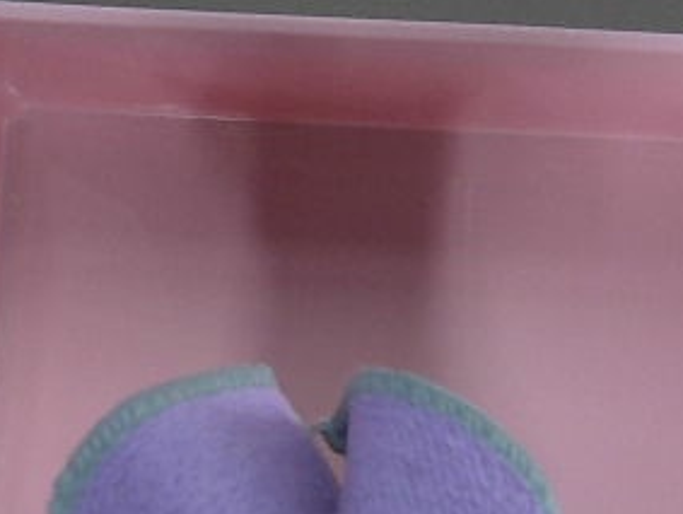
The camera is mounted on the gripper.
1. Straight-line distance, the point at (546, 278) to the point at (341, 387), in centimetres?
7.4
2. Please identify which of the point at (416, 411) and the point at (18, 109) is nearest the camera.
point at (416, 411)
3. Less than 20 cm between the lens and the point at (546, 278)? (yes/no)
No
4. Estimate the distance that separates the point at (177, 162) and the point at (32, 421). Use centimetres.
9.4
